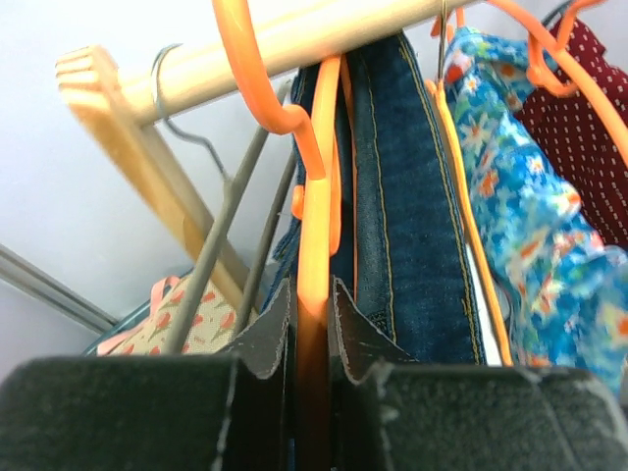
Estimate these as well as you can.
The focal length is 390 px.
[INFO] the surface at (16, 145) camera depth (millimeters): 487
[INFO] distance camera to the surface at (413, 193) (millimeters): 196
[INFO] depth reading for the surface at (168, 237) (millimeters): 689
